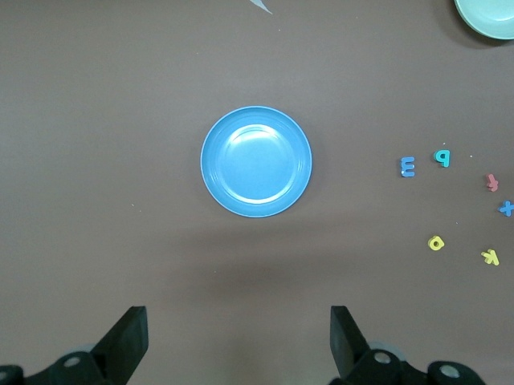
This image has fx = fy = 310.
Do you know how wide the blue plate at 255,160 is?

Approximately 19.6 centimeters.

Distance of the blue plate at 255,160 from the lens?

Depth: 56.9 centimeters.

